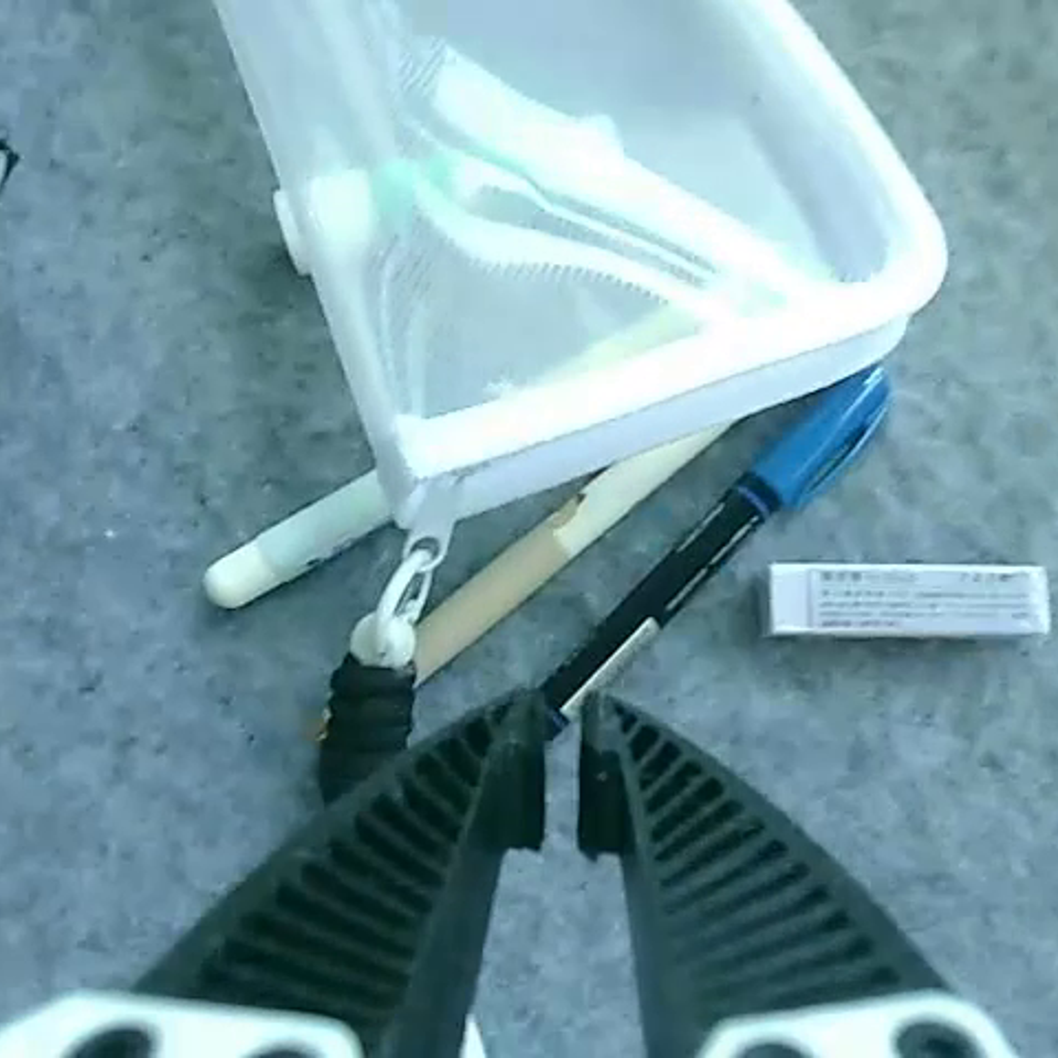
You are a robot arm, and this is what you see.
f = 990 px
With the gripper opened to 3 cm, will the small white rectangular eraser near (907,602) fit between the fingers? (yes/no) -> yes
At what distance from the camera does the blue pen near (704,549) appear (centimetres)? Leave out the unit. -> 21.7
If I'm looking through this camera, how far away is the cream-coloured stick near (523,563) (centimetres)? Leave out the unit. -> 21.5
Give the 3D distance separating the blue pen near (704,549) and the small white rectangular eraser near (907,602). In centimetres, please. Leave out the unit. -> 4.4
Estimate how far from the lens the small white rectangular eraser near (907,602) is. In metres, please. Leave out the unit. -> 0.209
